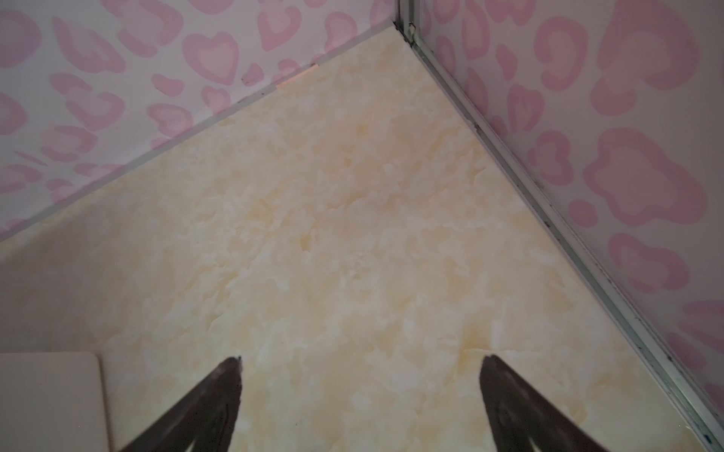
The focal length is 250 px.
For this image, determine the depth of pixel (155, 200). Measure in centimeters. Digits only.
37.2
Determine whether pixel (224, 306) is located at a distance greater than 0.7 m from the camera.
no
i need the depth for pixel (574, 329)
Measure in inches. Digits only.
9.1
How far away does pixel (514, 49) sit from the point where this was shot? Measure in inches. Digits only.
10.9
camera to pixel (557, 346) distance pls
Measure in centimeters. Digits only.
23.1
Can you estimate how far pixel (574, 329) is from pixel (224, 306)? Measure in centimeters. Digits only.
36.4
